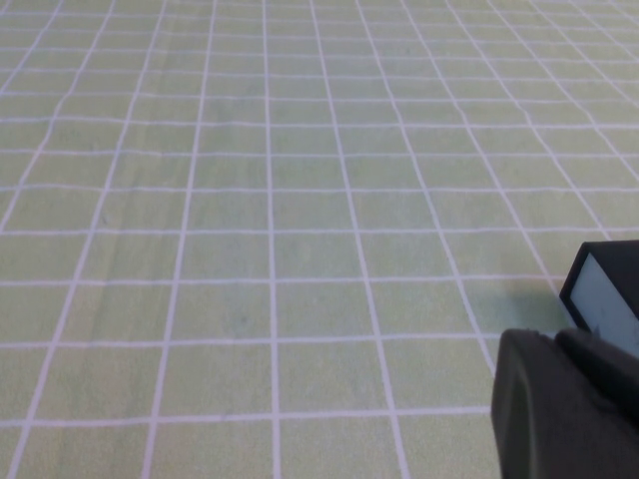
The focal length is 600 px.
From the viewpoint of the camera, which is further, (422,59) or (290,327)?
(422,59)

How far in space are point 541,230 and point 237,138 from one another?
0.204 m

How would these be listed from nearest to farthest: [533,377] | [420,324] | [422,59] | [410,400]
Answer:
[533,377] < [410,400] < [420,324] < [422,59]

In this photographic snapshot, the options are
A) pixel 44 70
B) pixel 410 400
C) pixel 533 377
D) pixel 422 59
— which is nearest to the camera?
pixel 533 377

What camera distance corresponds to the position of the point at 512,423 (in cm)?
8.0

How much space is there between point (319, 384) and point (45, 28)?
43.7cm

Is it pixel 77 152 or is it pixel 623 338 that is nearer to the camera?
pixel 623 338

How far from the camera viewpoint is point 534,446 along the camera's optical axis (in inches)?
2.76

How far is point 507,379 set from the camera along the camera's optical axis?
0.323 ft

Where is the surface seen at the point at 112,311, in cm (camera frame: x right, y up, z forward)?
(-9.6, -3.0, 28.7)

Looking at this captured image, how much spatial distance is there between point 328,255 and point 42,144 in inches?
8.19

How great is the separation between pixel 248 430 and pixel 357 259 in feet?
0.381

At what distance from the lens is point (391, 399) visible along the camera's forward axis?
25.6 centimetres

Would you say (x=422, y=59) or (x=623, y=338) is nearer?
(x=623, y=338)

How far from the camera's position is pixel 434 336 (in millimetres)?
284

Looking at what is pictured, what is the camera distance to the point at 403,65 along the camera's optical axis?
512 millimetres

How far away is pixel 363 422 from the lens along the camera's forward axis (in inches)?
9.74

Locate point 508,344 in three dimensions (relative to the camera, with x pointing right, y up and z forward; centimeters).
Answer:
(3.3, -1.7, 10.5)

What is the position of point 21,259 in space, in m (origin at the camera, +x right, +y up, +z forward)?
(-0.150, -0.006, 0.311)

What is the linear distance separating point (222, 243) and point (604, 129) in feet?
0.979

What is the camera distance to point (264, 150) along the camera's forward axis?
402 millimetres

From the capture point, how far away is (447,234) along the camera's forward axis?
1.127 feet

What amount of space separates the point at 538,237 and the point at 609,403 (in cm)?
27.7
